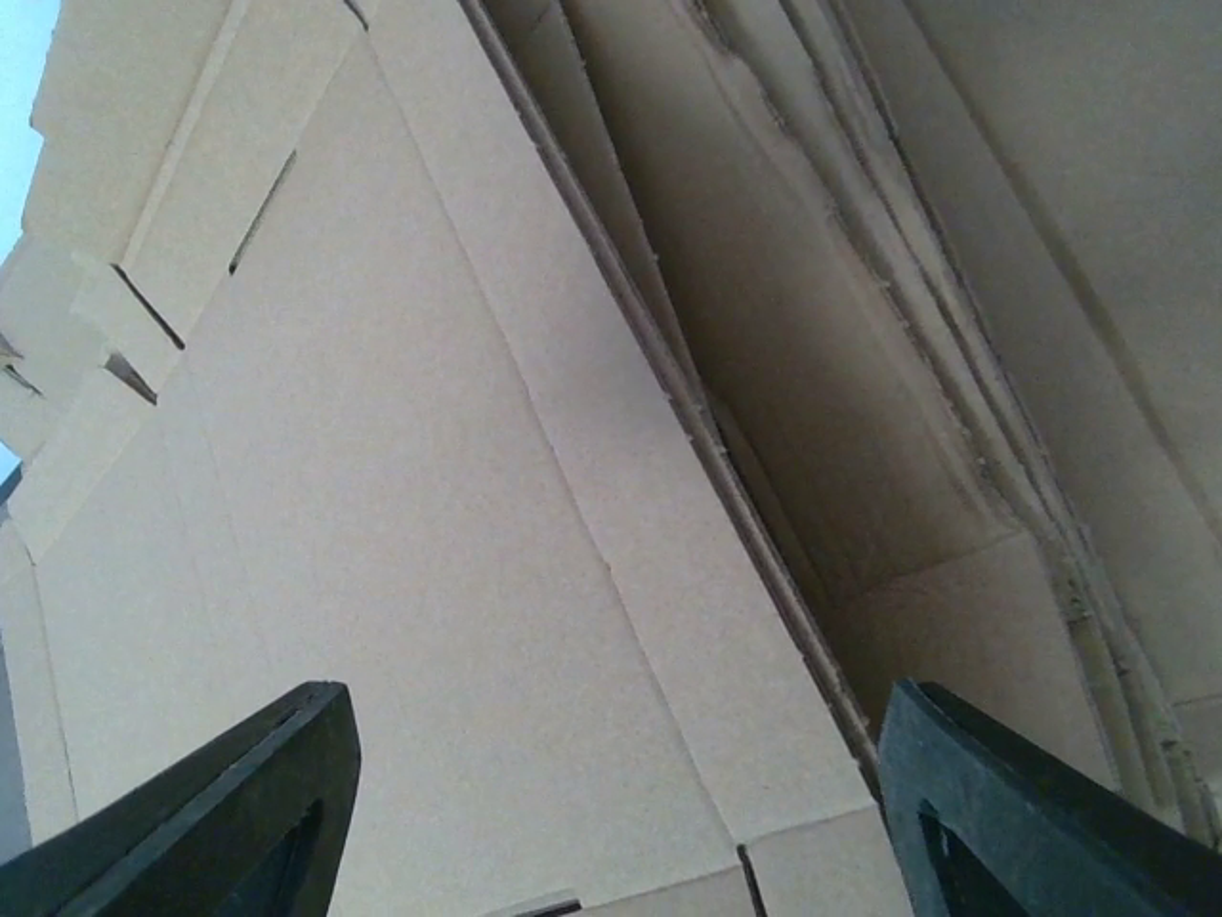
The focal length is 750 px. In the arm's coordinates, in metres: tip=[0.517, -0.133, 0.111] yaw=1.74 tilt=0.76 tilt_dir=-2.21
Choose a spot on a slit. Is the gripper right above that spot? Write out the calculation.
Slit: at (121, 272)
Spot straight below the gripper: (725, 683)
Offset right in the picture ~ -0.218 m
Offset up in the picture ~ 0.109 m
Picture right, in the arm's axes = (cos(yaw), sin(yaw)) = (cos(1.74), sin(1.74)) = (-0.168, 0.986)
Picture up, in the arm's axes = (-sin(yaw), cos(yaw)) = (-0.986, -0.168)
Move = offset right * picture right + offset up * picture up = -0.218 * (-0.168, 0.986) + 0.109 * (-0.986, -0.168) = (-0.071, -0.233) m
New position = tip + move = (0.517, -0.133) + (-0.071, -0.233) = (0.446, -0.366) m
Distance to move = sqrt((-0.071)**2 + (-0.233)**2) = 0.244 m
Lined up (within 0.02 m)? 0.244 >= 0.02, so no
